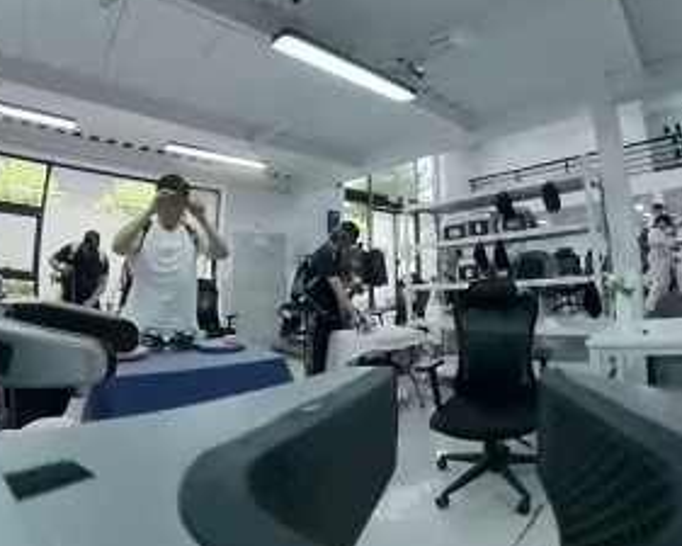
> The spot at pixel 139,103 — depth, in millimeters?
Roughly 3505 mm
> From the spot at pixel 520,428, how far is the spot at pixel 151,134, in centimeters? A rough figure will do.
Roughly 519 cm
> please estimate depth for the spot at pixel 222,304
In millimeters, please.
Roughly 5858 mm
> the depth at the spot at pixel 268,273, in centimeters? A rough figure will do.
Roughly 612 cm
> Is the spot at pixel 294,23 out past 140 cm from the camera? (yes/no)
Yes
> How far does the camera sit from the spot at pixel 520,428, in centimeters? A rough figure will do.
Roughly 152 cm
